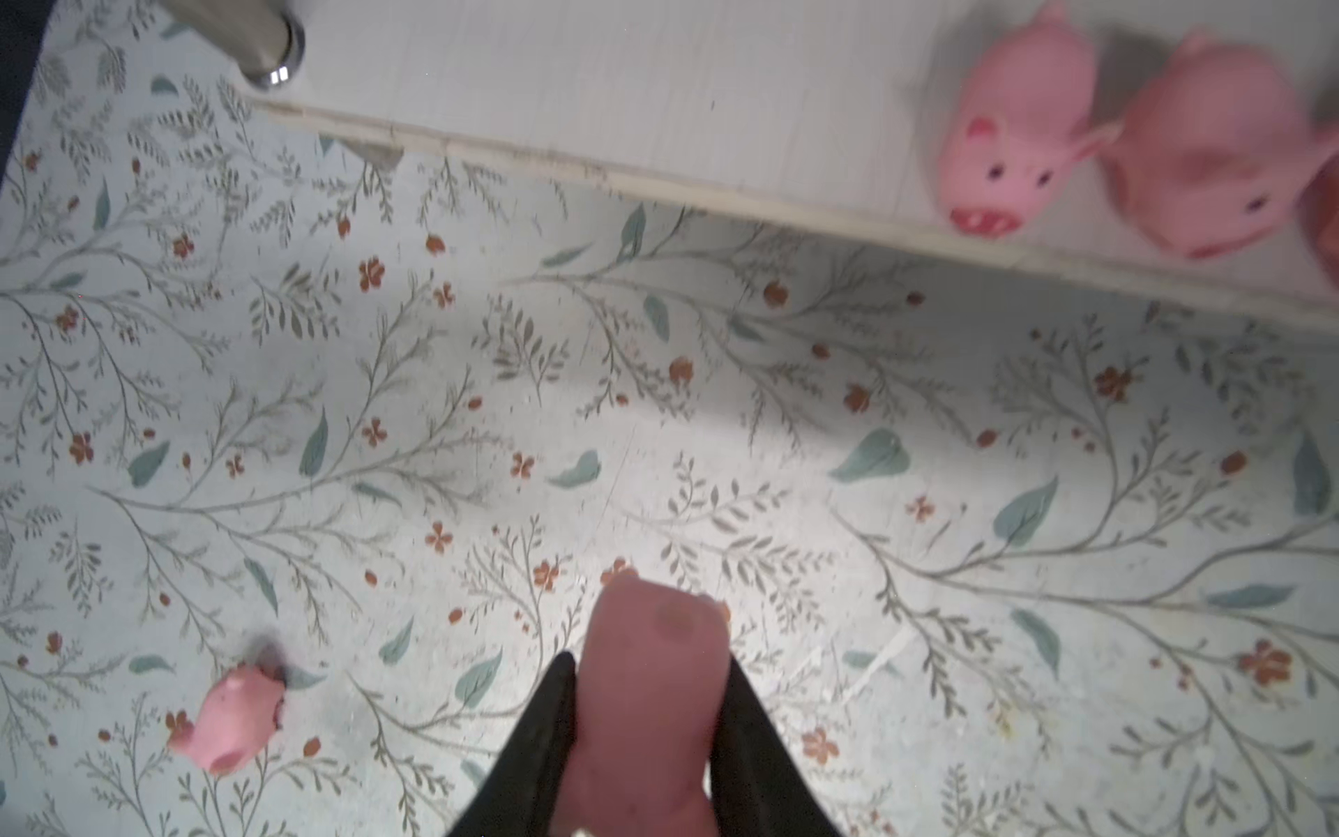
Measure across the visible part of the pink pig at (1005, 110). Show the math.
Actual span ~ 3.5 cm
Edge pixels: (970, 75), (1068, 174)
Span in pixels = sqrt((1068 - 970)**2 + (174 - 75)**2) = 139 px
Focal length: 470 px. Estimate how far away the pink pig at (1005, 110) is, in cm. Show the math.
Depth = focal length * actual span / span in pixels = 470 * 3.5 / 139 = 11.8 cm
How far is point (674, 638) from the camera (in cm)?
7.5
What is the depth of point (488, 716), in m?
0.222
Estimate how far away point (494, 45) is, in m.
0.173
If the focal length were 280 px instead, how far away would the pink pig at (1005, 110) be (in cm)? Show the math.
Depth = focal length * actual span / span in pixels = 280 * 3.5 / 139 = 7.1 cm
